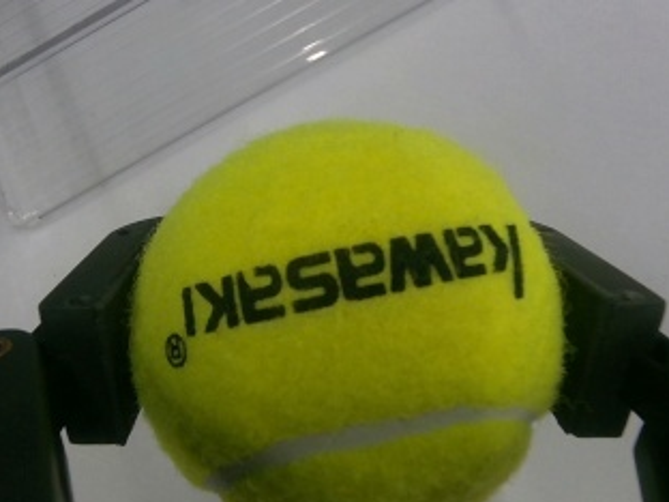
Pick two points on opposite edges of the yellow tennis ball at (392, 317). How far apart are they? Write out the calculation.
Actual size ≈ 6.3 cm
Endpoints: (131, 317), (560, 317)
Apparent size = 560 - 131 = 429 px
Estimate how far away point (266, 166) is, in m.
0.068
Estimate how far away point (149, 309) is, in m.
0.068
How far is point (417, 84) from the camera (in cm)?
19.9
